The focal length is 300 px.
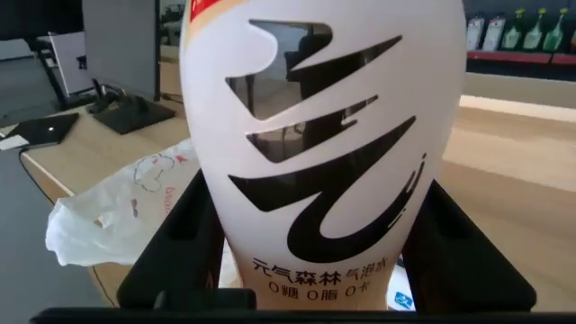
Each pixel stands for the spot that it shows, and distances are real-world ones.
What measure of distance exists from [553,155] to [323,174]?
1.768 feet

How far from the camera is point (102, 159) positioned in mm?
673

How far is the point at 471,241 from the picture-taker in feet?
0.25

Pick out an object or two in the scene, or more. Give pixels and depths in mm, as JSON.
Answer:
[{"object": "bottle", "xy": [325, 154], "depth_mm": 61}]

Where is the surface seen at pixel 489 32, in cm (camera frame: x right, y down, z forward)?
(112.0, -71.3, 159.9)

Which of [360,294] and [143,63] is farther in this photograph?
[143,63]

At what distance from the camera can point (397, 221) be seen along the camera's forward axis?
3.02 inches

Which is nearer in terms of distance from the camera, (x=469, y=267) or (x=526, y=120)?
(x=469, y=267)

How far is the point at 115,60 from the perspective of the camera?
838mm

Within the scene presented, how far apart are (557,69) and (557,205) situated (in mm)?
1678

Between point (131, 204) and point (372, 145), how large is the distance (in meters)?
0.42

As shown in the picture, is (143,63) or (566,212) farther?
(143,63)

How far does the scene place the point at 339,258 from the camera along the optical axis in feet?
0.25

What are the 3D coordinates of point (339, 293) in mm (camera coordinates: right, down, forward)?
(15, 38, 84)

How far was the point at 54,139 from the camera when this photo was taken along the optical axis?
0.78 metres

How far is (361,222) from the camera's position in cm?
7.1

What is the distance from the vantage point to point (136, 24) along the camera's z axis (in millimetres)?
717

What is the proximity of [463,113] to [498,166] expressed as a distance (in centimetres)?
10.5
